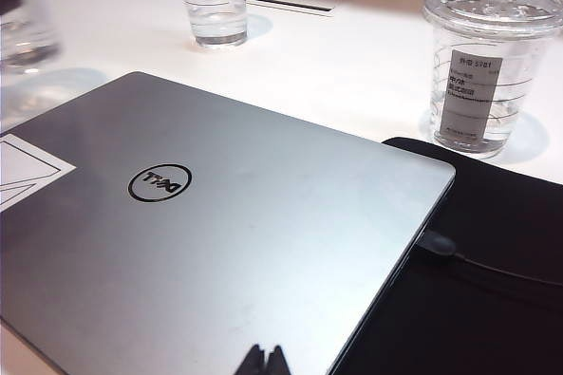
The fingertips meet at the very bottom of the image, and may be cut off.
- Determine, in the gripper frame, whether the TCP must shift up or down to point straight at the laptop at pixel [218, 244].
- Move the gripper down.
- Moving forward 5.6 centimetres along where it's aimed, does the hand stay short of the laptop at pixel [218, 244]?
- Yep
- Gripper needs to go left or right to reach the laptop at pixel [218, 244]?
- Left, I think.
